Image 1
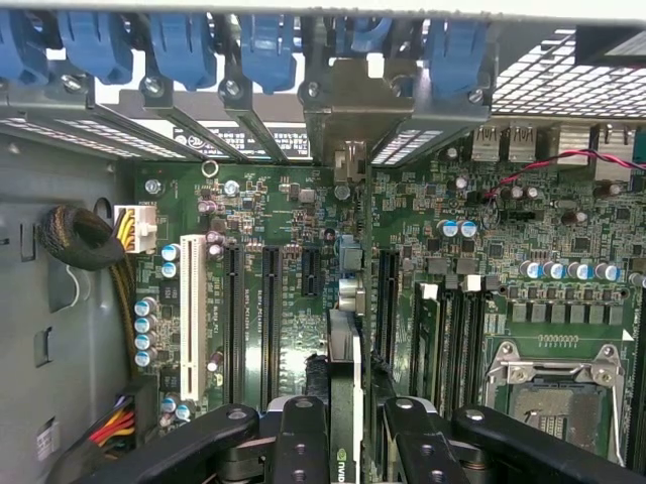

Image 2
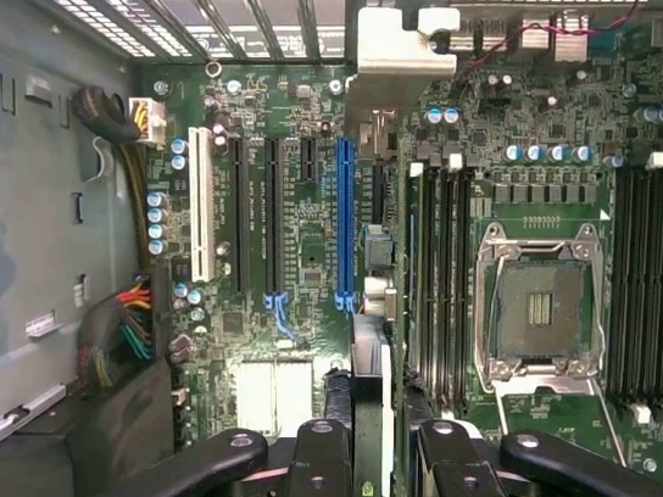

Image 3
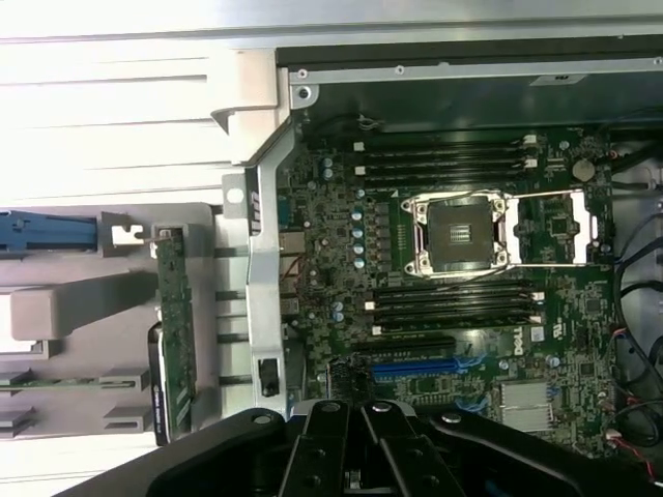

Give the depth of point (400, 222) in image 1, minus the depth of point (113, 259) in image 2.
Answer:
-4.8 centimetres
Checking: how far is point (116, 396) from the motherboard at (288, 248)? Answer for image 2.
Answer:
around 11.8 centimetres
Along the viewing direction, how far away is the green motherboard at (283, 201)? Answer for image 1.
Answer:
around 21.0 centimetres
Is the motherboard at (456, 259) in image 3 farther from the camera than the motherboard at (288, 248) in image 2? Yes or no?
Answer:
yes
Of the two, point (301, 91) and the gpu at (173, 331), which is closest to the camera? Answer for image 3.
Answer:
point (301, 91)
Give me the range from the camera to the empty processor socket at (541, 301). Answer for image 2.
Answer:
around 28.1 centimetres
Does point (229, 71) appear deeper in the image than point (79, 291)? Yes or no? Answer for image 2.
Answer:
yes
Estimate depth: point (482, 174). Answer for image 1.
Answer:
around 20.6 centimetres
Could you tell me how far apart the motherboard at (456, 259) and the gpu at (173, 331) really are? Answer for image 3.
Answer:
around 24.2 centimetres
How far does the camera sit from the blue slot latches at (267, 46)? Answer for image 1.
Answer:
around 8.5 centimetres
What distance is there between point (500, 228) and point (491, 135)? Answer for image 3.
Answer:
around 8.2 centimetres
